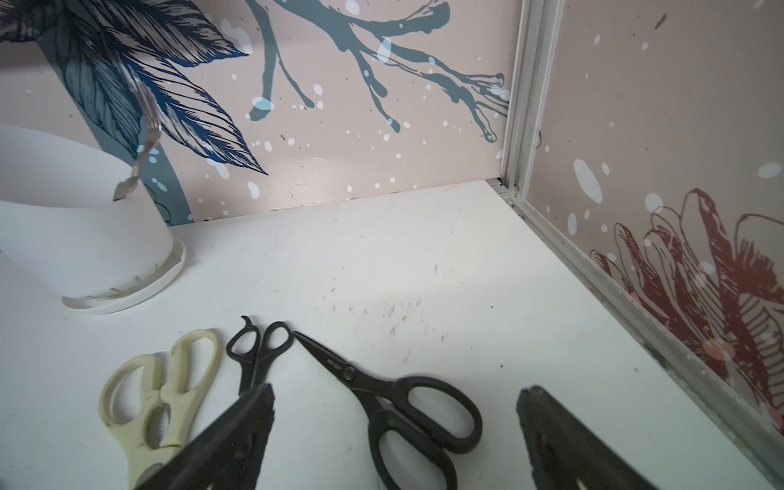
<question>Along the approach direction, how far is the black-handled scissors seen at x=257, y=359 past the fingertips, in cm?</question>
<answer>10.2 cm</answer>
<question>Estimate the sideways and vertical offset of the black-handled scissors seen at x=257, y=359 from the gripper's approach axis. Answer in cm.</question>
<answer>left: 11.4 cm, down: 9.7 cm</answer>
